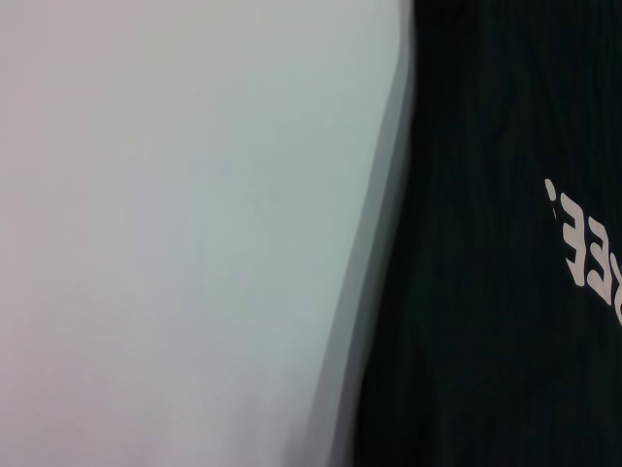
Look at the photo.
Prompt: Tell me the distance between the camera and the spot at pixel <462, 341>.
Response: 247 millimetres

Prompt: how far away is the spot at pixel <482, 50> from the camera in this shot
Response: 299 millimetres

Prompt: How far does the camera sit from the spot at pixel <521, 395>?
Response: 276 millimetres

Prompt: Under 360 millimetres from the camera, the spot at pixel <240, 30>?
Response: yes

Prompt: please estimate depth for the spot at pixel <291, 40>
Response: 217 millimetres

